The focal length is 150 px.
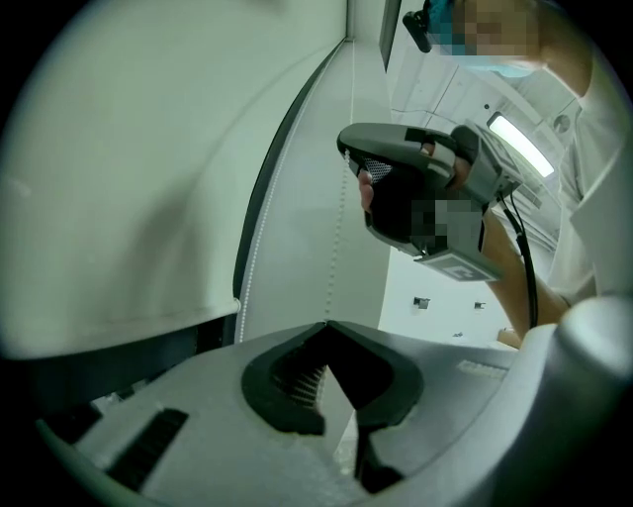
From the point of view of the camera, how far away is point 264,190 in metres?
0.24

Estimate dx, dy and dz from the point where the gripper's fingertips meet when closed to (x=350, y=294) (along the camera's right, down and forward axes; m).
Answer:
(0.039, 0.010, 0.107)

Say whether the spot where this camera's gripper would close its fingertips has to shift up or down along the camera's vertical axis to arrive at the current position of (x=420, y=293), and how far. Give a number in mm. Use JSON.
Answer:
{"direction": "down", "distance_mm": 439}

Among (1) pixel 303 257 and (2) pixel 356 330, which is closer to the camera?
(2) pixel 356 330

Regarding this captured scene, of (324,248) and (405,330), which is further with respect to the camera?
(405,330)

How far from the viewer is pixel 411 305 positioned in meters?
1.56

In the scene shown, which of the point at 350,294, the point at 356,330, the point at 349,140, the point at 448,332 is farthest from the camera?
the point at 448,332

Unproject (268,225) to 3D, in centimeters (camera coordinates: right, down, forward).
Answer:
(-8.6, -4.7, 24.3)

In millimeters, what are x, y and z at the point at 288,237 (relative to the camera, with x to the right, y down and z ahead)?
(-51, -26, 239)

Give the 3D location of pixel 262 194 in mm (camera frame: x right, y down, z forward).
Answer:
(-97, -99, 236)

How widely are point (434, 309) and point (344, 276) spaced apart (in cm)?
200.9

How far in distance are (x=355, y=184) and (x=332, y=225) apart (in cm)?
8.4

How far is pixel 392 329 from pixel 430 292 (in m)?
0.65

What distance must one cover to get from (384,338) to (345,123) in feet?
1.26

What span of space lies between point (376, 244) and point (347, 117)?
300 mm

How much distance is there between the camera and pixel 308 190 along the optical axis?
24.5 cm

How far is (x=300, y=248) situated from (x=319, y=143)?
8.52 inches

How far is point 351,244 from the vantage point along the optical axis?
0.23 metres

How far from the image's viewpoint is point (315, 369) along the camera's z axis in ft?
0.29

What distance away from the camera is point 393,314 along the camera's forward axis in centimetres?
158.6

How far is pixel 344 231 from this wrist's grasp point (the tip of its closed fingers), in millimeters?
151

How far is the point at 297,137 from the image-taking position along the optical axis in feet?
0.88

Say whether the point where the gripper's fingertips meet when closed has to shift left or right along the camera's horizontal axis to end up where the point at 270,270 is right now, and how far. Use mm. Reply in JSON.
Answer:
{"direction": "left", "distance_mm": 89}

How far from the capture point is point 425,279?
1.58 m

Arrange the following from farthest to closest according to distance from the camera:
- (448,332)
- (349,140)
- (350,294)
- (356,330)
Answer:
(448,332), (350,294), (349,140), (356,330)

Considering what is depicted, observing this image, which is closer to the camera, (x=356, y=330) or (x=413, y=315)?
(x=356, y=330)

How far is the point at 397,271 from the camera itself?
1.64m
